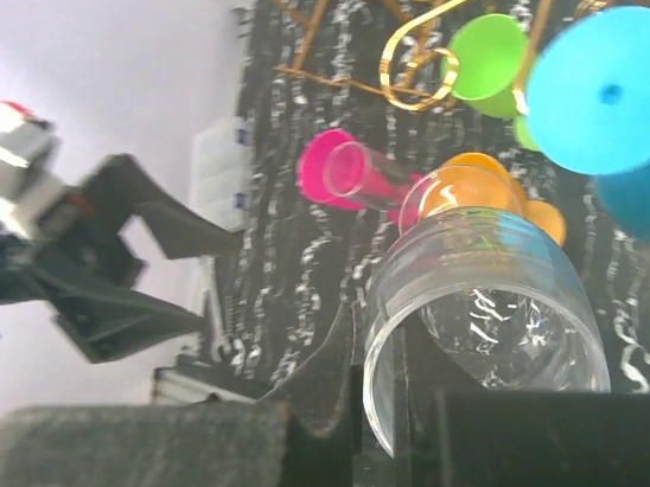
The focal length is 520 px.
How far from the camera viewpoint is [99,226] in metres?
0.423

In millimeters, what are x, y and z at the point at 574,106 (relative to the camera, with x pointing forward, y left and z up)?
(220, -113, 62)

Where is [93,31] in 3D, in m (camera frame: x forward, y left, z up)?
(0.917, 0.386, 0.358)

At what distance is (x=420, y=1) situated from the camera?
74.1cm

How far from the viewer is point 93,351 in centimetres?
38.3

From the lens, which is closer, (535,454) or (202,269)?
(535,454)

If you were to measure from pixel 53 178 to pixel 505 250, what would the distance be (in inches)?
14.27

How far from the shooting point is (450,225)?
152mm

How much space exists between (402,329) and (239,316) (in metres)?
0.805

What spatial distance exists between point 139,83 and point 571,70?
90.4cm

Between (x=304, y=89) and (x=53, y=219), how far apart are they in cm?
57.3

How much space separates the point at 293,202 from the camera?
0.851 meters

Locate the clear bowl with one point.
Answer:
[486, 311]

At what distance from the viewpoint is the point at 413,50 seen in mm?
737

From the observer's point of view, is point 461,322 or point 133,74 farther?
point 133,74

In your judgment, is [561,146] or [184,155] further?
[184,155]

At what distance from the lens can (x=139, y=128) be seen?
983mm

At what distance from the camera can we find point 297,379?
89mm
